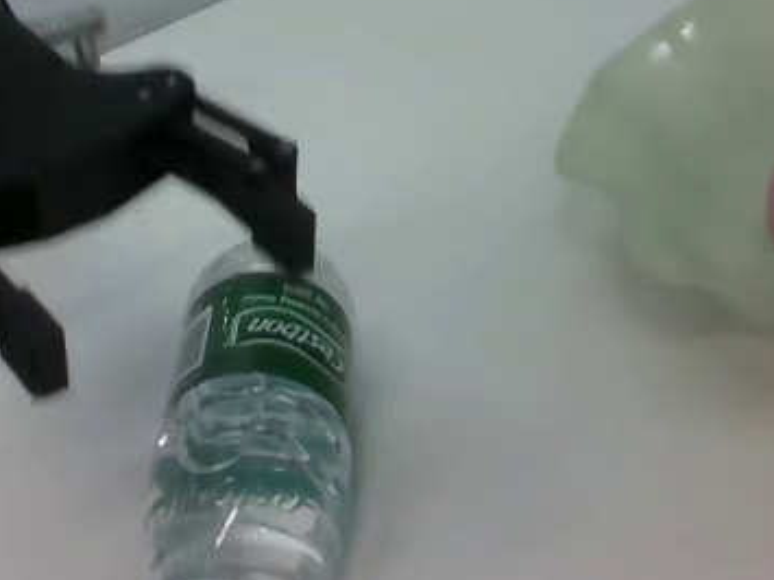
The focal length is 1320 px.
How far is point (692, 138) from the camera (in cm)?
50.2
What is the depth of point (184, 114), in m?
0.354
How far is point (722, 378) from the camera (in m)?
0.420
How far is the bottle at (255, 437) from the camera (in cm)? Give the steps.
Real size ≈ 5.5 cm
Edges: (161, 434), (348, 441)
Apparent size = √((348 - 161)² + (441 - 434)²) = 187 px
Depth = focal length × real size / apparent size = 1320 × 5.5 / 187 = 38.8 cm
